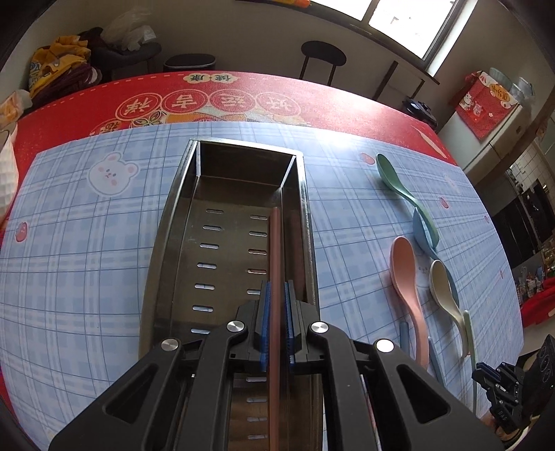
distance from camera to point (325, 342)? About 2.8 inches
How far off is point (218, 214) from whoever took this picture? About 6.8 inches
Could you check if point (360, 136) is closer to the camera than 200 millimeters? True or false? False
